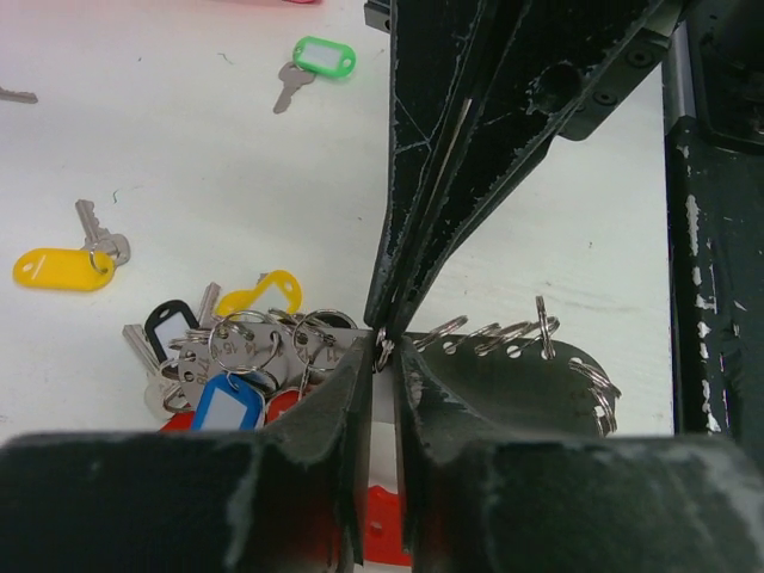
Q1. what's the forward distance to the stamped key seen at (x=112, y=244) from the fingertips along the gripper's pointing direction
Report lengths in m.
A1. 0.086 m.

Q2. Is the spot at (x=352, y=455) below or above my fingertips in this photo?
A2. Below.

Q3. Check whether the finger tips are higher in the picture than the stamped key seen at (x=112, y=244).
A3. No.

